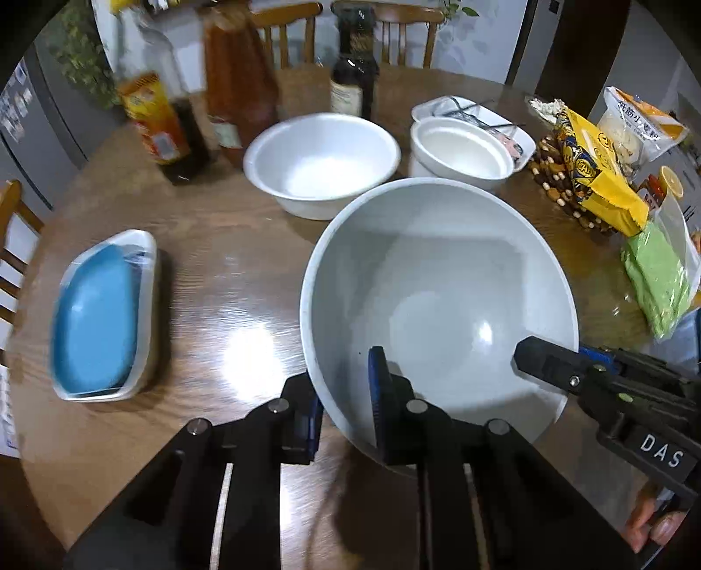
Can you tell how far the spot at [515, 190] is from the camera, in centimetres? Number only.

24.4

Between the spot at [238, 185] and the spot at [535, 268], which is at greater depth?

spot at [238, 185]

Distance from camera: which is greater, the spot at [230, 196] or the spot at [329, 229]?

spot at [230, 196]

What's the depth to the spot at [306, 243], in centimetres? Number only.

20.5

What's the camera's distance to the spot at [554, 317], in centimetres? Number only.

12.1

